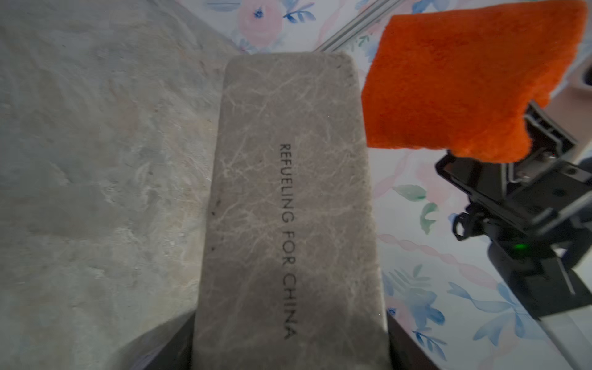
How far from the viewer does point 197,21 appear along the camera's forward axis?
45.3 cm

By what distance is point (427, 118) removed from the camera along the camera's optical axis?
0.17 meters

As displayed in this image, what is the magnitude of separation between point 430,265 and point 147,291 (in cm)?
70.0

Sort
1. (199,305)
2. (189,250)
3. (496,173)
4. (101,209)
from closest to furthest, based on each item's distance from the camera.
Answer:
(199,305) → (496,173) → (101,209) → (189,250)

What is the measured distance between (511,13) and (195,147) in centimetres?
37.0

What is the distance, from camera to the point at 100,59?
261mm

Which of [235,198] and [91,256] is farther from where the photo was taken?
[91,256]

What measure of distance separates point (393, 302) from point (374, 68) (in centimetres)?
70.6

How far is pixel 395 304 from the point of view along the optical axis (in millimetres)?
672

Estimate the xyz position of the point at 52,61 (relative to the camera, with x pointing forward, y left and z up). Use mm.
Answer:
(221, 255, 127)

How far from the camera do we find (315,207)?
0.259 ft

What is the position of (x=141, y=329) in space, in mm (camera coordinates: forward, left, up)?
(210, 153, -134)

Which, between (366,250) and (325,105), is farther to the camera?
(325,105)

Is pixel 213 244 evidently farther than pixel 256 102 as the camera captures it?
No

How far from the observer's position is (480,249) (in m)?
0.56

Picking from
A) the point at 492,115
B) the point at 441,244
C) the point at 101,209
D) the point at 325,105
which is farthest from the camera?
the point at 441,244

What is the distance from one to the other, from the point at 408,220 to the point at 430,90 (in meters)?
0.55

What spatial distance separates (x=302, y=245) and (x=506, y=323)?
2.614 ft

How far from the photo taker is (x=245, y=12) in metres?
0.51

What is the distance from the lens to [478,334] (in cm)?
57.6

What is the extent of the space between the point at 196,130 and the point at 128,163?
0.12 metres

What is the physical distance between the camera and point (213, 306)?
0.07 meters

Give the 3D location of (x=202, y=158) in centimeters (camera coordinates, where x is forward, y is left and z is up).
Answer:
(34.2, 14.7, 4.5)
